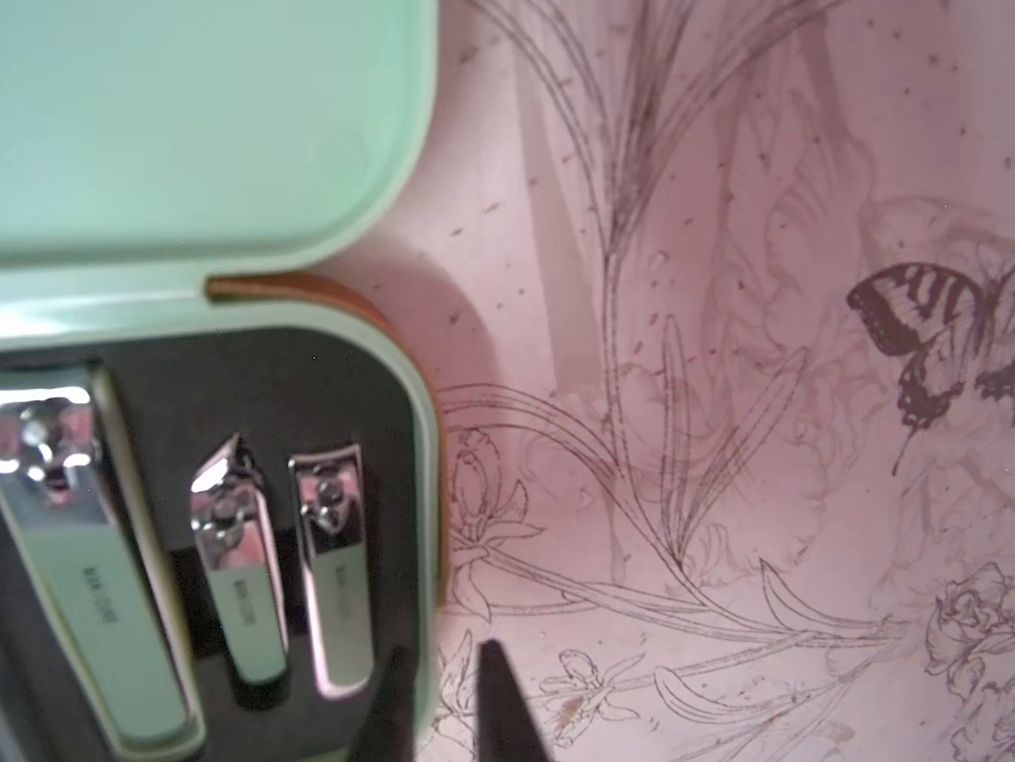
What width must the gripper clear to close on the small clipper near <324, 474>?
1.2 centimetres
In this picture, how far from the camera is the mint-green case near <35, 137>?
Options: 5.8 centimetres | 3.1 centimetres
5.8 centimetres
How far would I have to move to get from the mint-green case near <35, 137> to the small clipper near <324, 474> in a straight line?
Options: 8.8 centimetres | 13.2 centimetres | 5.8 centimetres | 20.0 centimetres
5.8 centimetres
